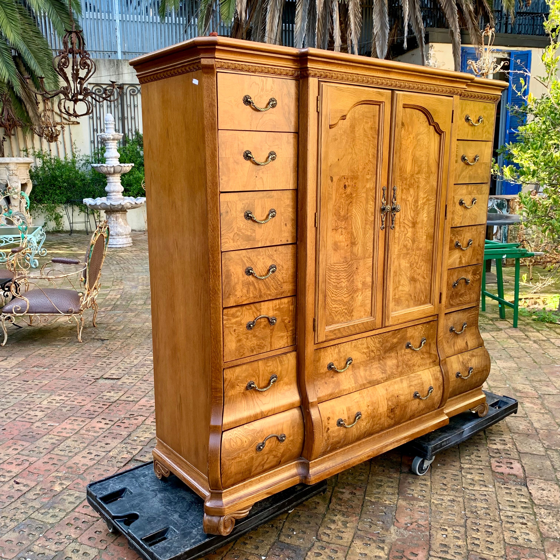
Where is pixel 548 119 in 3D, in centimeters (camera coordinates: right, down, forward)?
(277, -166, 563)

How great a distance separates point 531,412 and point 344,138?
2.59 meters

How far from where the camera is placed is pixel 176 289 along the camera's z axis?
2.51 m

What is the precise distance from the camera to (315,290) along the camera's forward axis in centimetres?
251

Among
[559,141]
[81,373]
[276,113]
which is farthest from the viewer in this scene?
[559,141]

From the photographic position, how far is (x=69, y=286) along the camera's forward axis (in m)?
7.40

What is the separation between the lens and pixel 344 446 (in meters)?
2.72

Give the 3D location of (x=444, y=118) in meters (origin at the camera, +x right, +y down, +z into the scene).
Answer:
(0.89, -0.87, 2.94)

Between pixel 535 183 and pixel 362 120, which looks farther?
pixel 535 183

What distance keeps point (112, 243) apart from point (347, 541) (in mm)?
9398

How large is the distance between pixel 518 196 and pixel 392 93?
4868 millimetres

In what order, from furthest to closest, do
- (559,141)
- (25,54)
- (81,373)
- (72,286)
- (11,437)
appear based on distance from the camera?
(25,54)
(72,286)
(559,141)
(81,373)
(11,437)

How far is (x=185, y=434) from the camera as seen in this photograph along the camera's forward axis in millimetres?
2572

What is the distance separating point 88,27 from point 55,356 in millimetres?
11583

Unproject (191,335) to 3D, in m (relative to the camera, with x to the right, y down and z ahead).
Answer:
(-0.40, 0.25, 2.44)

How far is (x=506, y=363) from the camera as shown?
15.8ft

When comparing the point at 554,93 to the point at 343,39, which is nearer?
the point at 554,93

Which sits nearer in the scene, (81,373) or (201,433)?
(201,433)

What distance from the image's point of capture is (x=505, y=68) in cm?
1091

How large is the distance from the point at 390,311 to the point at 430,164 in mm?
824

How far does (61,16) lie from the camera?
12266mm

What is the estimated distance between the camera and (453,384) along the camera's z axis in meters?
3.31

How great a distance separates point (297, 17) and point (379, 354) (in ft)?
32.5
